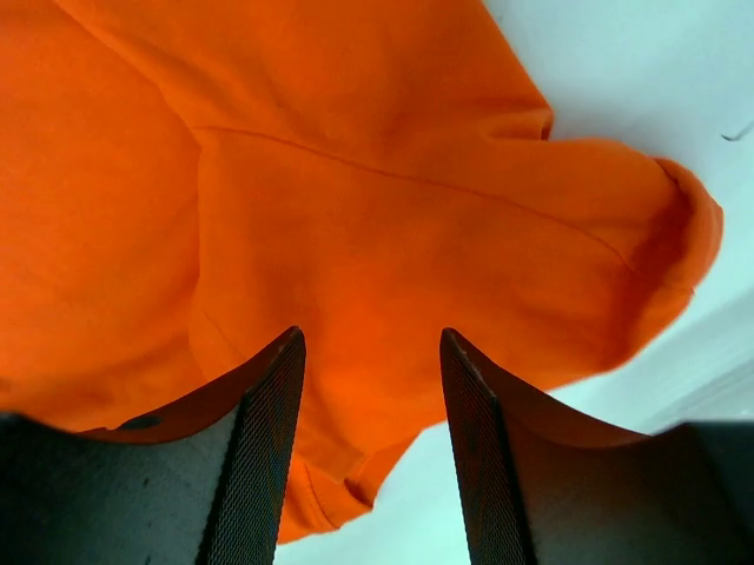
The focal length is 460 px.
Looking at this frame, how far are the fingertips from the orange cloth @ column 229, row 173, in centimeters? Answer: 9.1
